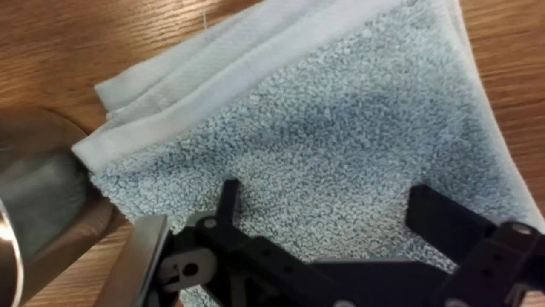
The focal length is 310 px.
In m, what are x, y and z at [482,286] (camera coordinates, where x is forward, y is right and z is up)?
(0.076, 0.051, -0.032)

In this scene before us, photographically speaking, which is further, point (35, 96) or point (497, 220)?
point (35, 96)

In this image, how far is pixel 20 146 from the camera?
0.451ft

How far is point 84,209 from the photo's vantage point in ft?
0.53

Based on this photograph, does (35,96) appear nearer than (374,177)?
No

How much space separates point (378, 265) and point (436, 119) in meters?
0.08

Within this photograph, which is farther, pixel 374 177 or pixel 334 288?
pixel 374 177

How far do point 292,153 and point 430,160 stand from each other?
0.07 m

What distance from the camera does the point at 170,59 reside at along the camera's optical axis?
0.16 metres

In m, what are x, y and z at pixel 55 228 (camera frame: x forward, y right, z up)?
(0.140, -0.097, -0.033)

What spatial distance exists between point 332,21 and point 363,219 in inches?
3.78

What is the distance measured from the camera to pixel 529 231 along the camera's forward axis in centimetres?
11.2

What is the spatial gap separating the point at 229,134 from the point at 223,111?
0.46 inches

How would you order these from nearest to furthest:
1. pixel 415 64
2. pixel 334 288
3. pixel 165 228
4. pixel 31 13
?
1. pixel 334 288
2. pixel 165 228
3. pixel 415 64
4. pixel 31 13

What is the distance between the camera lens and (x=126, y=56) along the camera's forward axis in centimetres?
16.6

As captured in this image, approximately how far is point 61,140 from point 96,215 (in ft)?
0.14

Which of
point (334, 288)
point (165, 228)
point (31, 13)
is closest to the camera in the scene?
point (334, 288)

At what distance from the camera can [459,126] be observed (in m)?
0.14

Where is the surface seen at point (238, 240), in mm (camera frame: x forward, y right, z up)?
(99, -11, -27)

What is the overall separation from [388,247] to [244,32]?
12.8cm

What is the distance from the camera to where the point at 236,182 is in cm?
15.1

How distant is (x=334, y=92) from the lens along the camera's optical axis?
0.471 feet

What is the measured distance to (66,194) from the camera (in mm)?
149
